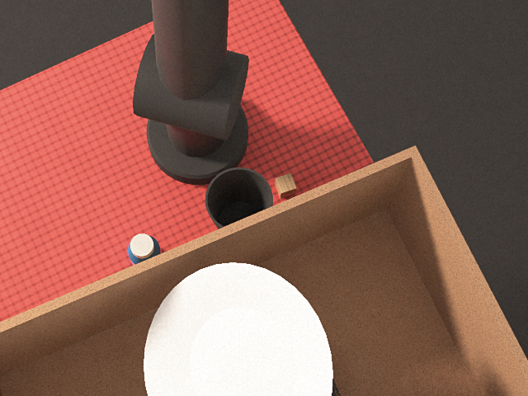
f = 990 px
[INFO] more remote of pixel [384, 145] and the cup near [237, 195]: Pixel [384, 145]
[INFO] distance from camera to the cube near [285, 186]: 1.37 m
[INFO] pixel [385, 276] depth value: 1.36 m
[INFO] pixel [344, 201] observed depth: 1.24 m
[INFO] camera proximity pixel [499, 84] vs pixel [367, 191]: Pixel [367, 191]
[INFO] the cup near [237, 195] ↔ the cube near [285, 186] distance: 0.07 m
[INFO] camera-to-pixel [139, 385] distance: 1.31 m
